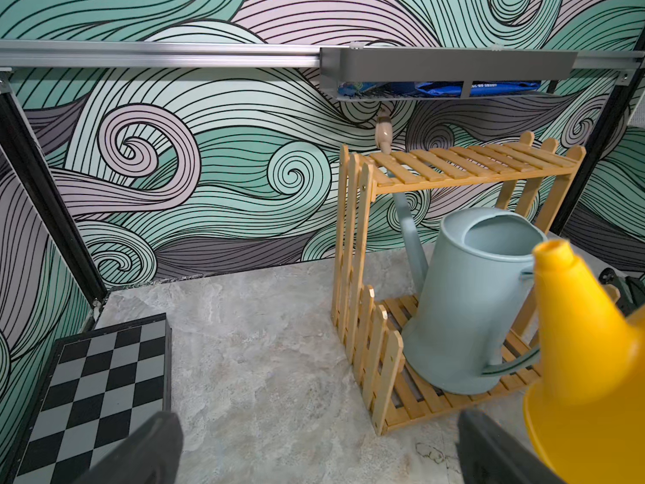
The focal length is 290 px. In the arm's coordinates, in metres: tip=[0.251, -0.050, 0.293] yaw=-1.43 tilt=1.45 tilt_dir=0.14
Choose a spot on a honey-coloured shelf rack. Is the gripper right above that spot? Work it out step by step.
Honey-coloured shelf rack: pixel (401, 398)
Going straight down, the gripper lands: below the picture
Gap right in the picture ≈ 0.118 m
Gap up in the picture ≈ 0.181 m
Picture right, in the arm's axes = (cos(yaw), sin(yaw)) = (cos(-1.43), sin(-1.43)) = (0.140, -0.990)
Picture up, in the arm's axes = (-sin(yaw), cos(yaw)) = (0.990, 0.140)
Move = gap right × picture right + gap up × picture up = 0.118 × (0.140, -0.990) + 0.181 × (0.990, 0.140) = (0.196, -0.091) m
Target = tip + move = (0.251, -0.050) + (0.196, -0.091) = (0.447, -0.141) m
Length of the move = √(0.196² + (-0.091)²) = 0.216 m
Lined up (within 0.02 m)? 0.216 ≥ 0.02, so no
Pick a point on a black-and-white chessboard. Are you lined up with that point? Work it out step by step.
Black-and-white chessboard: pixel (105, 380)
Going straight down, the gripper lands: below the picture
Gap right in the picture ≈ -0.283 m
Gap up in the picture ≈ 0.188 m
Picture right, in the arm's axes = (cos(yaw), sin(yaw)) = (cos(-1.43), sin(-1.43)) = (0.140, -0.990)
Picture up, in the arm's axes = (-sin(yaw), cos(yaw)) = (0.990, 0.140)
Move = gap right × picture right + gap up × picture up = -0.283 × (0.140, -0.990) + 0.188 × (0.990, 0.140) = (0.147, 0.306) m
Target = tip + move = (0.251, -0.050) + (0.147, 0.306) = (0.398, 0.256) m
Length of the move = √(0.147² + 0.306²) = 0.339 m
Lined up (within 0.02 m)? 0.339 ≥ 0.02, so no
